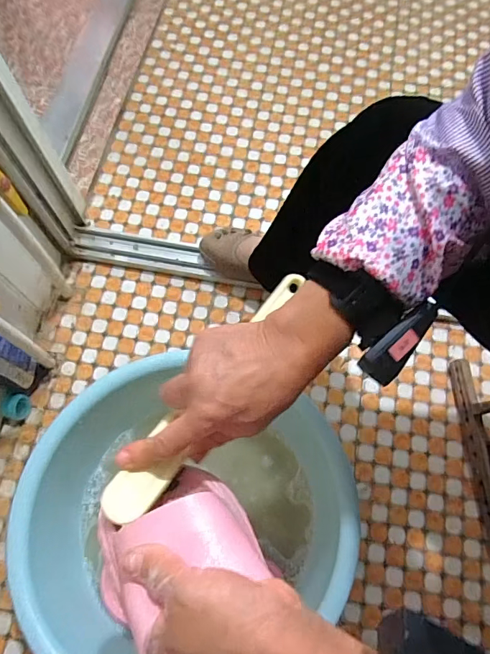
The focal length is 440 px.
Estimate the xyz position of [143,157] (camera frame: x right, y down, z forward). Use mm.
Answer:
(-214, -360, 975)

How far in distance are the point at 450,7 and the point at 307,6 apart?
340 millimetres

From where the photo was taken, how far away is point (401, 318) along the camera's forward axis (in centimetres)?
32.1

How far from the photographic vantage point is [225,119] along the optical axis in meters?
1.001

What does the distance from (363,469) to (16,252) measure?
0.668m

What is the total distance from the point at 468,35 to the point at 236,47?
542 mm

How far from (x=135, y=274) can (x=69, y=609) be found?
55.5 centimetres

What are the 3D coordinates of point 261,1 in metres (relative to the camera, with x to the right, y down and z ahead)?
(0.045, -0.786, 1.098)

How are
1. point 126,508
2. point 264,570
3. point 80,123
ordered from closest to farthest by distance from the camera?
1. point 264,570
2. point 126,508
3. point 80,123

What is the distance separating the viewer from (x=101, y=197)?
0.944 meters

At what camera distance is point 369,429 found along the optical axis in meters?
0.750

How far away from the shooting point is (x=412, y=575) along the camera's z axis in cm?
65.1

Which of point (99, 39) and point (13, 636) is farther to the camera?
point (99, 39)

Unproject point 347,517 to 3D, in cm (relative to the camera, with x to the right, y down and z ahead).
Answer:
(13.6, 25.1, 55.9)

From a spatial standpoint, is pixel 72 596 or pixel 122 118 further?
pixel 122 118

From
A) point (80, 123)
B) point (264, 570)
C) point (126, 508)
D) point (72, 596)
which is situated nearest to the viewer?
point (264, 570)

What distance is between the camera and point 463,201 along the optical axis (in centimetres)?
29.2

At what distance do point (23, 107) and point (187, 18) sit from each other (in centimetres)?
62.9

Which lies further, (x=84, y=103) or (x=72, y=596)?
(x=84, y=103)

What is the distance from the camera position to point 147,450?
1.066 feet

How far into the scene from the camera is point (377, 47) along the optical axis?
1028 millimetres

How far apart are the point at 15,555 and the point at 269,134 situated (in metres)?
0.902

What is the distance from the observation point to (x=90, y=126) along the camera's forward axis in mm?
1000
